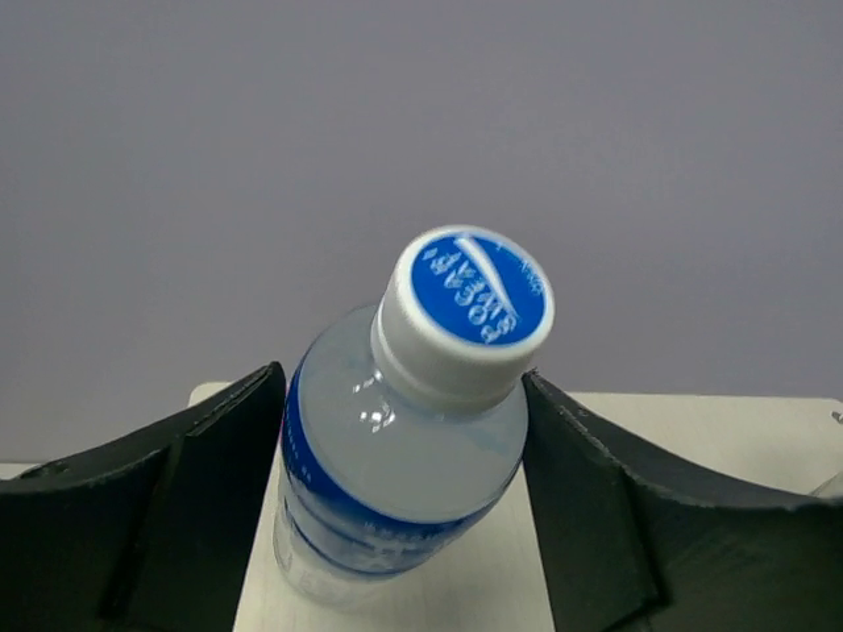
Input: Which way must you shift to be aligned with the white cap at pixel (464, 316): left or right?
Output: right
Input: I'd like the distance from the camera to the bottle at pixel (405, 427). Measure in centimetres.
Output: 11.2
